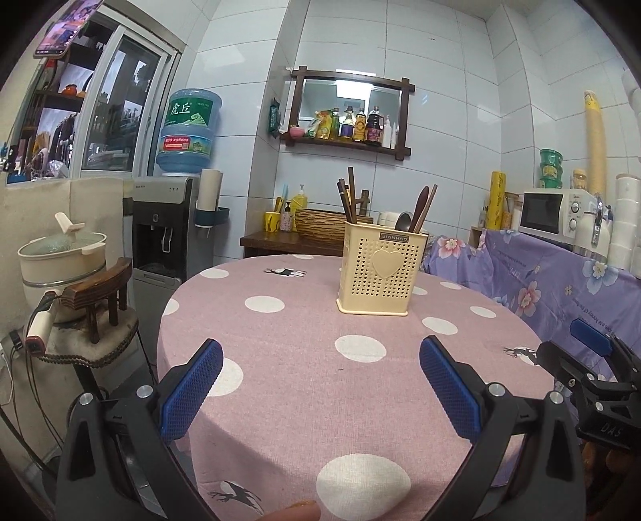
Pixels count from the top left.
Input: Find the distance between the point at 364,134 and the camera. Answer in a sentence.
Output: Its depth is about 122.3 cm.
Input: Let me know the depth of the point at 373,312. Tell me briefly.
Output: 42.9 cm from the camera.
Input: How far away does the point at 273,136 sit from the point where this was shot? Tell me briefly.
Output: Maybe 113.5 cm.
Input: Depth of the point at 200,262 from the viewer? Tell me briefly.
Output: Looks like 102.2 cm.
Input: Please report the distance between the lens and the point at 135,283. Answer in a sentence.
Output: That's 89.8 cm.
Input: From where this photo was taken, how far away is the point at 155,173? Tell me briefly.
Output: Looks like 92.7 cm.
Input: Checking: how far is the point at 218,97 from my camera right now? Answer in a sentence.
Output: It's roughly 83.3 cm from the lens.
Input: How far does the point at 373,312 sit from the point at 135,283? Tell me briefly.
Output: Straight line: 105.9 cm.
